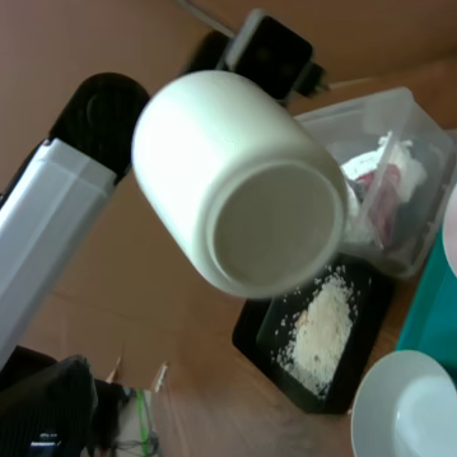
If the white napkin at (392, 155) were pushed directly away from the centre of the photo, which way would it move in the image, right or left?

Right

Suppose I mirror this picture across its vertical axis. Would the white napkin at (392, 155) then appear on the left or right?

Left

